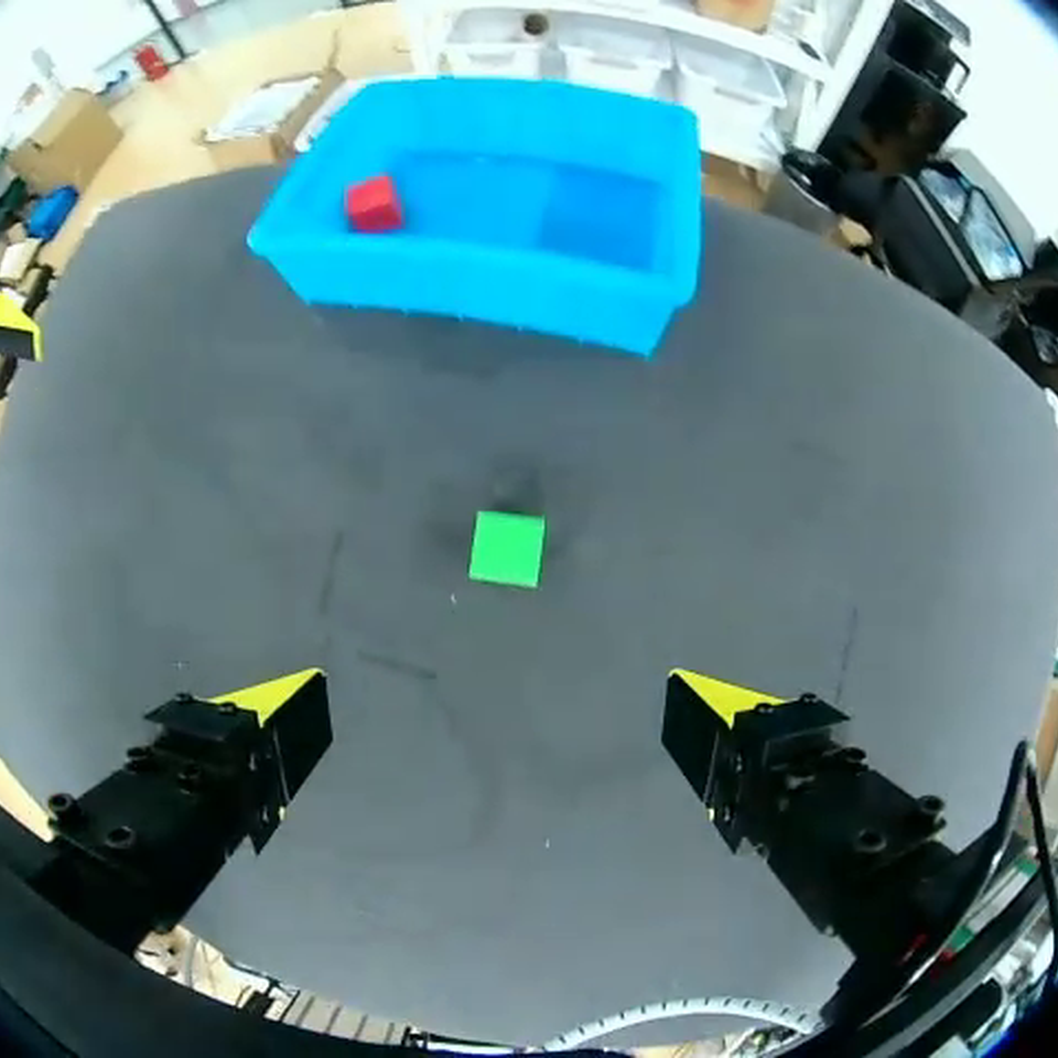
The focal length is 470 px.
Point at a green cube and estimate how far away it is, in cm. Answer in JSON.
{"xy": [510, 549], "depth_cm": 19.9}
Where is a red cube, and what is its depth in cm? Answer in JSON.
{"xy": [371, 203], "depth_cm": 22.7}
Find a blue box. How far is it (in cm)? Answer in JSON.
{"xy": [479, 309], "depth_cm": 23.2}
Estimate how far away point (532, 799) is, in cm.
21.0
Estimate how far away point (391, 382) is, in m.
0.241
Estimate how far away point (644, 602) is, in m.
0.221
